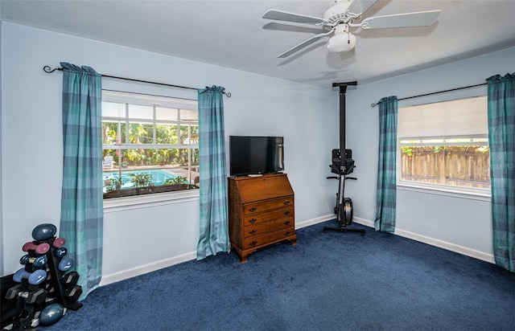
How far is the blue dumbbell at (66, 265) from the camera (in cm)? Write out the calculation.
Edge pixels: (58, 264), (73, 264)
Physical size ≈ 12.6 cm
Size in the image = 73 − 58 = 15 px
Focal length ≈ 220 px
Depth = focal length × physical size / size in the image = 220 × 12.6 / 15 = 184.8 cm
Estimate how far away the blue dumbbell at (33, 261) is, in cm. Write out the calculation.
Edge pixels: (19, 260), (47, 261)
Physical size ≈ 22.3 cm
Size in the image = √((47 − 19)² + (261 − 260)²) = 28 px
Depth = focal length × physical size / size in the image = 220 × 22.3 / 28 = 175.2 cm
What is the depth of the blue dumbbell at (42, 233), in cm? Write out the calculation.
Edge pixels: (31, 233), (56, 230)
Physical size ≈ 21.7 cm
Size in the image = √((56 − 31)² + (233 − 230)²) = 25 px
Depth = focal length × physical size / size in the image = 220 × 21.7 / 25 = 191.0 cm
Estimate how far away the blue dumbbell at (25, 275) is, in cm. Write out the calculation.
Edge pixels: (13, 275), (46, 277)
Physical size ≈ 26.3 cm
Size in the image = √((46 − 13)² + (277 − 275)²) = 33 px
Depth = focal length × physical size / size in the image = 220 × 26.3 / 33 = 175.3 cm
